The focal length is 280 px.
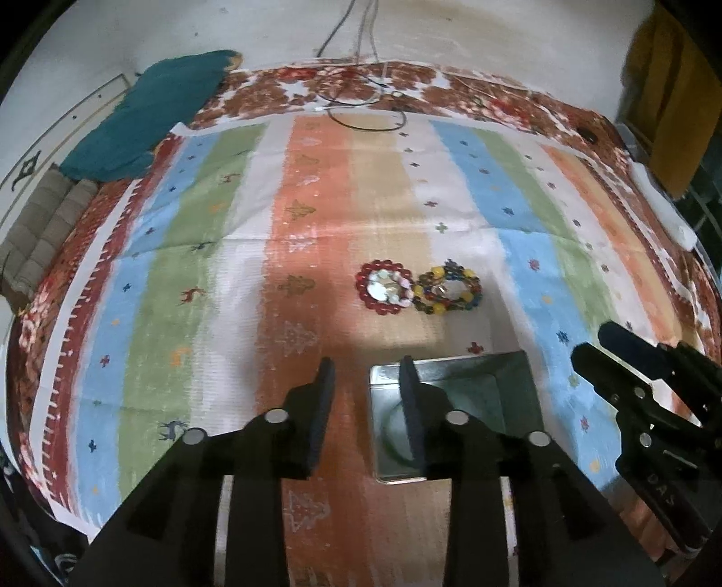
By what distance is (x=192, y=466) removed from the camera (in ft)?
0.176

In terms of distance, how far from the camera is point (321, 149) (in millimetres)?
450

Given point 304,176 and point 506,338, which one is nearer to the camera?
point 506,338

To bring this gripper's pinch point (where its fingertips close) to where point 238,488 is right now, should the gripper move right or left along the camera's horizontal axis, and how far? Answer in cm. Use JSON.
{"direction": "left", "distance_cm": 3.0}

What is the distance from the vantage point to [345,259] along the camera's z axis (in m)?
0.326

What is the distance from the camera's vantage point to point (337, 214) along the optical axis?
36.5cm

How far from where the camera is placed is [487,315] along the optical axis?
0.300m

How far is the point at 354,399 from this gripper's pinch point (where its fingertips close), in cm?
12.5

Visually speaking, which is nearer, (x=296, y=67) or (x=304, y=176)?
(x=304, y=176)

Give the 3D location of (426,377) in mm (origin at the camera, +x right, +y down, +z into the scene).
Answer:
(53, 69, 231)

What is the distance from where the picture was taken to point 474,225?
362 millimetres

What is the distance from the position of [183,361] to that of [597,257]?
2.114 feet

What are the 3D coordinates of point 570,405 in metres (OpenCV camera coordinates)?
(0.237, 0.124, 0.239)

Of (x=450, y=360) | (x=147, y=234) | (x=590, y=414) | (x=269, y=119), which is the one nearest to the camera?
(x=450, y=360)

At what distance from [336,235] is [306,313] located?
115mm

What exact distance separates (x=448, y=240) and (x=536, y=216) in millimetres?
202

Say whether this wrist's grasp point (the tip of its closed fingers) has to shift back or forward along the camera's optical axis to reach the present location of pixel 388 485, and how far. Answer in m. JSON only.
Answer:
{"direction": "forward", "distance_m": 0.067}

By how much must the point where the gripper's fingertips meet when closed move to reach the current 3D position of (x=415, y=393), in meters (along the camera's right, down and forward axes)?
(0.018, -0.002, -0.040)

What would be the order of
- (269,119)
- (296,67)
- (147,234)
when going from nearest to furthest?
(147,234), (269,119), (296,67)

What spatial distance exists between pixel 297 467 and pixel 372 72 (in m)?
0.956

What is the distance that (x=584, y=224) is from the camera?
41.8 cm

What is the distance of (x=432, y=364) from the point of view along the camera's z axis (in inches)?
8.18

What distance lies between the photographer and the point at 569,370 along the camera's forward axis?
262mm

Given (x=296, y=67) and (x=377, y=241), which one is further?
(x=296, y=67)

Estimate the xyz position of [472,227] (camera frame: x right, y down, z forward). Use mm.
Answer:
(149, -98, 359)

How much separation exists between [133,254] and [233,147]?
29.3 cm

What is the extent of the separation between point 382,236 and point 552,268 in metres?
0.259
